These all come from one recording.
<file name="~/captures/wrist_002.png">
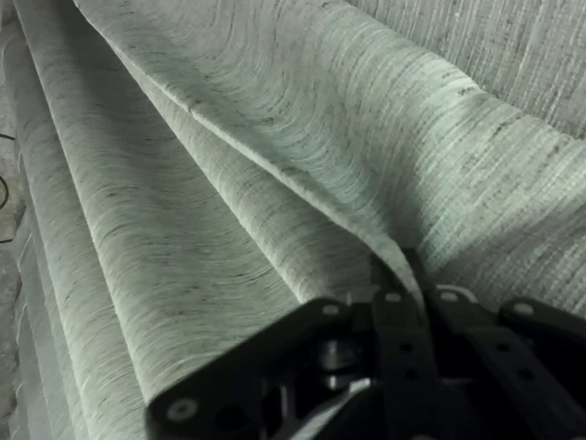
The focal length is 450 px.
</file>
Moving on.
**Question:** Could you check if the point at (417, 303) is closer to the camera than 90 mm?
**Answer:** No

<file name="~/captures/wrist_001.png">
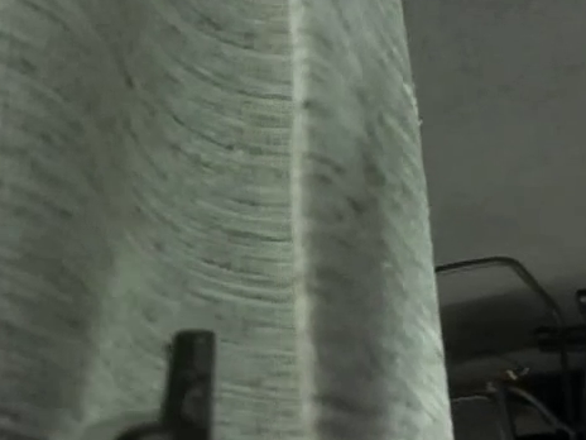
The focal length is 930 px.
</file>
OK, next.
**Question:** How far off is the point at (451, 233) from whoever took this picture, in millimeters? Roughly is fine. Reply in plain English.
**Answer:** Measured from the camera, the point at (451, 233) is 3068 mm away.

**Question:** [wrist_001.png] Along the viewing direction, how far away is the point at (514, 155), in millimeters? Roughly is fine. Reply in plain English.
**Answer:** The range from the camera to the point at (514, 155) is 2694 mm.

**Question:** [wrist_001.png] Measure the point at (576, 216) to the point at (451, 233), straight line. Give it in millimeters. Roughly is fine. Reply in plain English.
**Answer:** The estimated distance from the point at (451, 233) to the point at (576, 216) is 389 mm.

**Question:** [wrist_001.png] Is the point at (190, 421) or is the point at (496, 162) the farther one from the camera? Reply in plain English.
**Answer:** Of the point at (190, 421) and the point at (496, 162), the one sitting further away is the point at (496, 162).

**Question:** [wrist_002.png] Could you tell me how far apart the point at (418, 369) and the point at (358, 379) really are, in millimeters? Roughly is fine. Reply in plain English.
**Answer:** From the point at (418, 369) to the point at (358, 379) it is 37 mm.

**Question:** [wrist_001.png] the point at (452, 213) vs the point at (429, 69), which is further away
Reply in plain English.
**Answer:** Seen from the camera, of the point at (452, 213) and the point at (429, 69) the further one is the point at (452, 213).

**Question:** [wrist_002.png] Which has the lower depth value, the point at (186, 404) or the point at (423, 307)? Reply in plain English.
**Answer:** Of the point at (186, 404) and the point at (423, 307), nearest the camera position is the point at (186, 404).

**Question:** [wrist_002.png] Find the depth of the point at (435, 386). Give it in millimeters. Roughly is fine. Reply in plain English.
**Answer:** The camera sees the point at (435, 386) at a depth of 85 mm.

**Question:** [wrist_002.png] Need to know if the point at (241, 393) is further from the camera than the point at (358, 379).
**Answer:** No

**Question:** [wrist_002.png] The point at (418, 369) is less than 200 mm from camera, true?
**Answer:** Yes

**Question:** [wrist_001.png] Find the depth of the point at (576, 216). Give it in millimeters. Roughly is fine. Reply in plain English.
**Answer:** In camera coordinates, the point at (576, 216) has a depth of 3026 mm.

